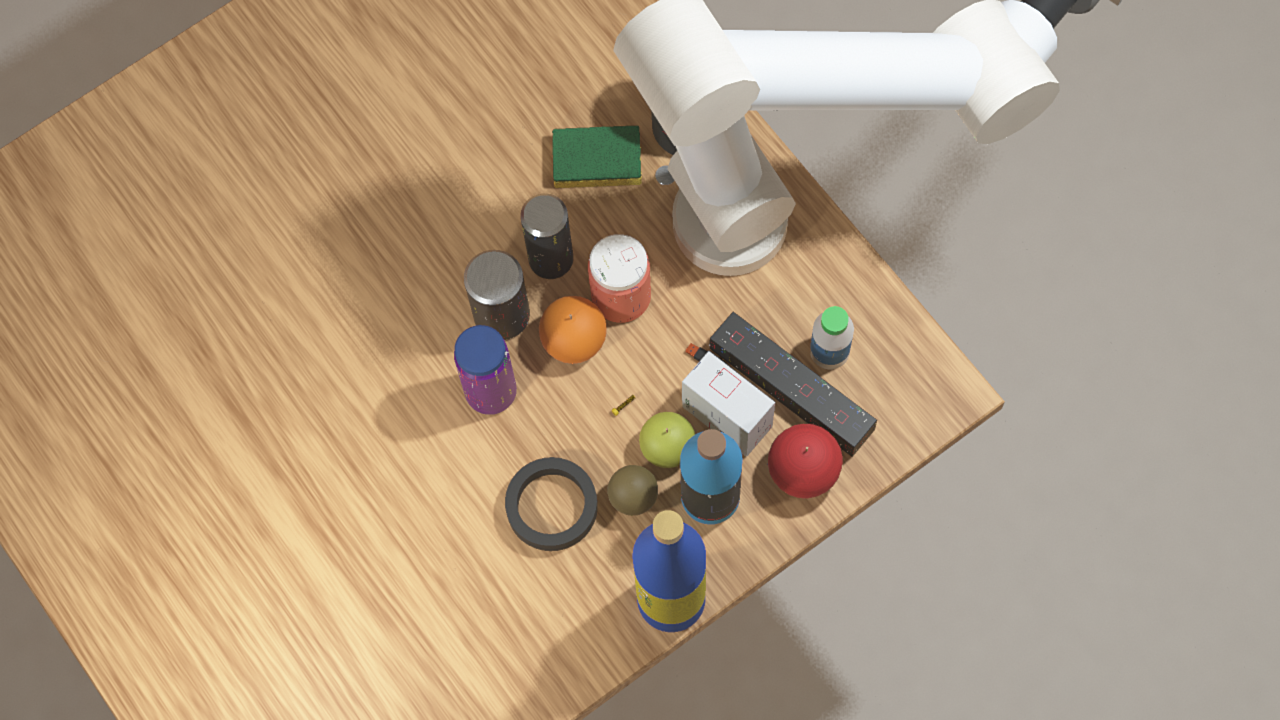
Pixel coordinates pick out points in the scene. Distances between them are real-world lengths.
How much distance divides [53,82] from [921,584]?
1.666 metres

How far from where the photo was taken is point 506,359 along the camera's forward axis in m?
2.413

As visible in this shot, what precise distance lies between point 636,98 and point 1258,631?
1367 mm

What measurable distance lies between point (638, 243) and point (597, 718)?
3.532 ft

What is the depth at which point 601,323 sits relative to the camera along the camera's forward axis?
8.205 ft

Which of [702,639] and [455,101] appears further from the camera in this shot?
[702,639]

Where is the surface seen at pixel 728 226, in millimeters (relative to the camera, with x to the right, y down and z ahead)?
(98, -148, 2442)

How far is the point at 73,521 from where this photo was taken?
98.12 inches

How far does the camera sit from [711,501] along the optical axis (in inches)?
93.95

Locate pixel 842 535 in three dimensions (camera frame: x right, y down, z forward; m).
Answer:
(0.313, 0.271, 3.400)

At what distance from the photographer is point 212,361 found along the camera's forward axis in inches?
100.57

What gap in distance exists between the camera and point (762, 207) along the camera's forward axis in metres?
2.443

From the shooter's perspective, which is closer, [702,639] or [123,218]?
[123,218]

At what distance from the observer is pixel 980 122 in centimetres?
226.9

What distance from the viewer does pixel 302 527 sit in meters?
2.483

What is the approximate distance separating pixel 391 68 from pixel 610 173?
0.311 m
